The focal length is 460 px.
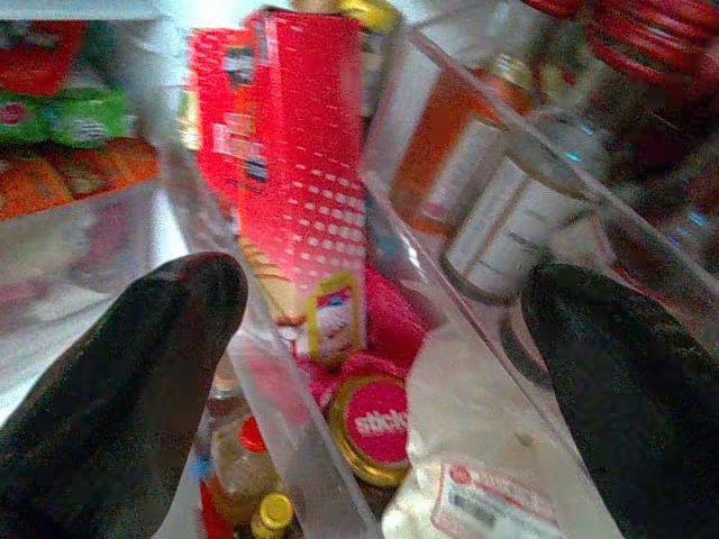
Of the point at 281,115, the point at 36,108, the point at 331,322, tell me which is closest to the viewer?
the point at 281,115

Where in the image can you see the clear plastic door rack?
[458, 301]

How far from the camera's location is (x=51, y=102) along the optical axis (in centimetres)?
49.3

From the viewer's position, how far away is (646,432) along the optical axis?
0.212 feet

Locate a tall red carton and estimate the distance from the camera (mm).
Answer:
[297,168], 252 mm

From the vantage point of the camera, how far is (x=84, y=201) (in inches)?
21.51

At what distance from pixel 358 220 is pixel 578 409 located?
220 mm

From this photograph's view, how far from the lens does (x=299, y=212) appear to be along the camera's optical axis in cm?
26.3

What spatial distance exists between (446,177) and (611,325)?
193 millimetres

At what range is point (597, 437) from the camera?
0.077 meters

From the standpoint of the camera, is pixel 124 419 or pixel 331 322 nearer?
pixel 124 419

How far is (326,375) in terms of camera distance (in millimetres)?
320

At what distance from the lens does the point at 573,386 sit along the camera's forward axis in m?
0.083

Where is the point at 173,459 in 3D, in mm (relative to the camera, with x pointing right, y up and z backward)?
(-29, -30, -70)

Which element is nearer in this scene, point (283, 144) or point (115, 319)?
point (115, 319)

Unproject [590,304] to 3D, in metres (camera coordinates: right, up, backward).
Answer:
(0.039, -0.007, -0.077)

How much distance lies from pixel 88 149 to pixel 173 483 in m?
0.602

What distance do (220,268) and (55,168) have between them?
0.564 m

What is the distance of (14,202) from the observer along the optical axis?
49.7 cm
